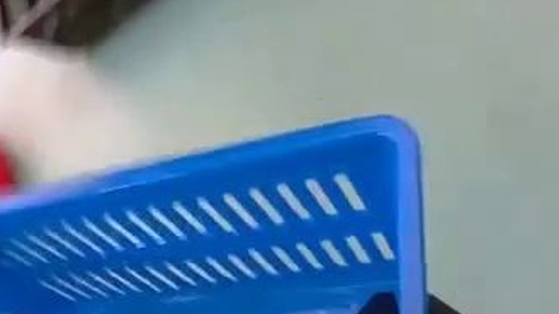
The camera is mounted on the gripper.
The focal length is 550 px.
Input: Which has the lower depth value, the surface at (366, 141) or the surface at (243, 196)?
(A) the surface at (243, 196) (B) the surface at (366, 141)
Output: (B) the surface at (366, 141)
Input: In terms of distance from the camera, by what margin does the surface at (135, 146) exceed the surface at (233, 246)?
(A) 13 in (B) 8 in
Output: (B) 8 in
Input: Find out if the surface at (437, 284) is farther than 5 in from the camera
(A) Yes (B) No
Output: (A) Yes
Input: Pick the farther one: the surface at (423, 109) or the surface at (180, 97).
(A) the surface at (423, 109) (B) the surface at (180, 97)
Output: (B) the surface at (180, 97)
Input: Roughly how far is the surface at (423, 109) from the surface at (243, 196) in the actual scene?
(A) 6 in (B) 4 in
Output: (A) 6 in
